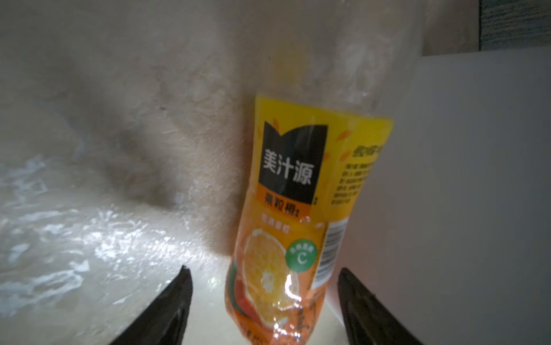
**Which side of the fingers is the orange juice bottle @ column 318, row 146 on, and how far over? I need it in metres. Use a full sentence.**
In the left-right direction, the orange juice bottle @ column 318, row 146 is displaced from the claw by 0.020 metres right.

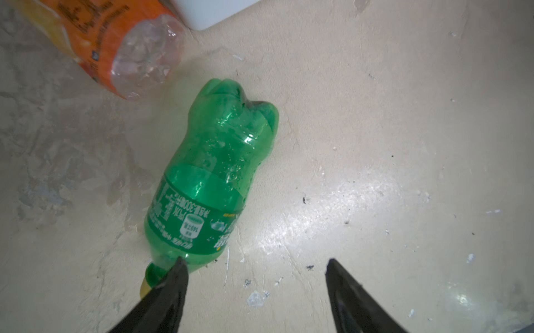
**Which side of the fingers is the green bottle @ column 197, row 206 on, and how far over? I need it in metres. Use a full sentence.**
In the left-right direction, the green bottle @ column 197, row 206 is displaced from the claw by 0.034 metres left.

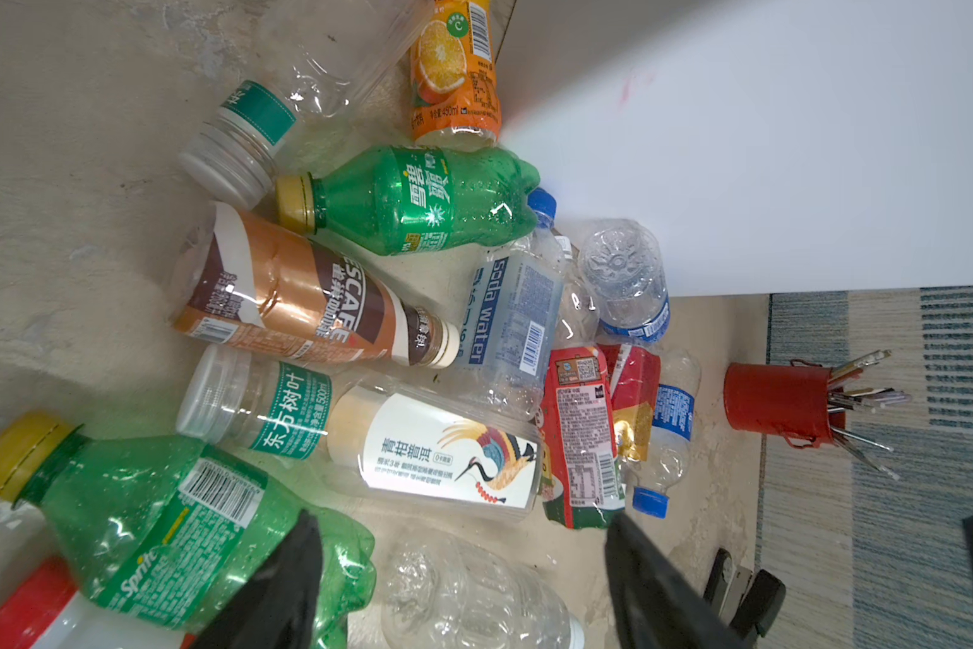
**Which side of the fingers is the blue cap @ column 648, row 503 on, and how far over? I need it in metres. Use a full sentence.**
In the left-right direction, the blue cap @ column 648, row 503 is displaced from the claw by 0.179 metres right.

